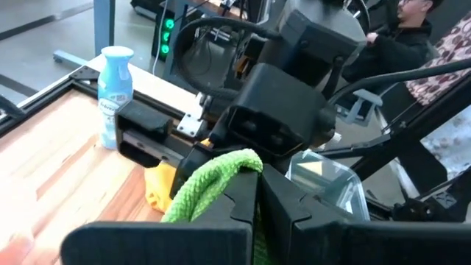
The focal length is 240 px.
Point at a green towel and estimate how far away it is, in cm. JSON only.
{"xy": [213, 183], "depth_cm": 9.5}
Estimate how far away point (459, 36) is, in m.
2.583
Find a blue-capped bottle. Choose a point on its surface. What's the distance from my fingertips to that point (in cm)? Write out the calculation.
Where the fingertips would meet: at (259, 176), depth ≈ 11.0 cm
Blue-capped bottle: at (114, 93), depth ≈ 41.9 cm
Forward = object depth − fingertip depth = 41.9 − 11.0 = 30.9 cm
Right of the fingertips ≈ -22.7 cm
Down from the fingertips ≈ -9.2 cm
Distance = √(forward² + right² + down²) = √(30.9² + (-22.7)² + (-9.2)²) = 39.4 cm
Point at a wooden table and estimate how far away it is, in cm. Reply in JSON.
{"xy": [51, 169], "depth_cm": 45.3}
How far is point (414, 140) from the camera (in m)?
0.466
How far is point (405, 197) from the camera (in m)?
2.250
